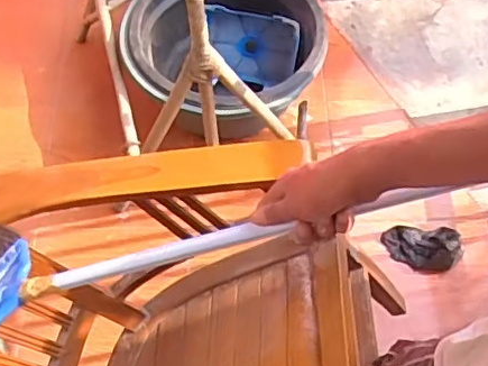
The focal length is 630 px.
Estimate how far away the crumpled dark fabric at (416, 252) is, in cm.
163.4
